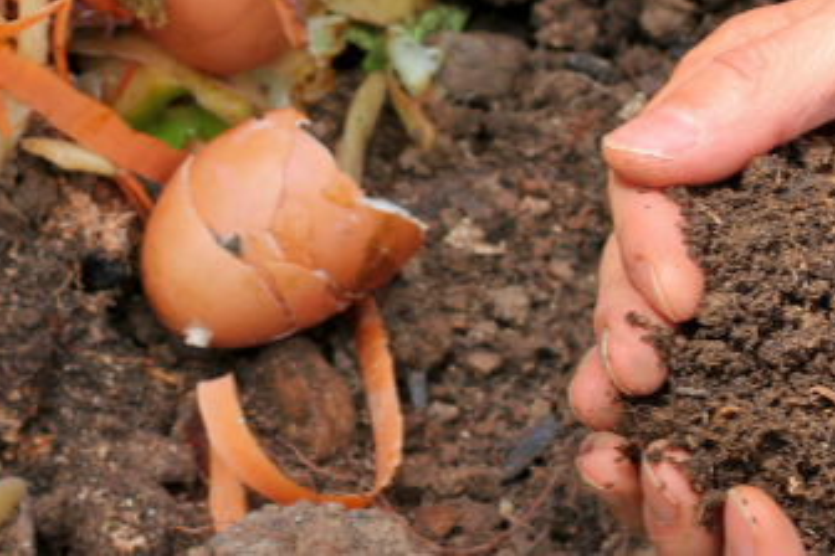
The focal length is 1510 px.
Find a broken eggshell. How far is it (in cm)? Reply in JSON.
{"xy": [267, 237], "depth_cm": 27.5}
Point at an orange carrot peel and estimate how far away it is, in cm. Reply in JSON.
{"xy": [70, 110], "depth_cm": 28.3}
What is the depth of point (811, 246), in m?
0.23
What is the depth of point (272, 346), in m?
0.29
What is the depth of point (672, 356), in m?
0.23
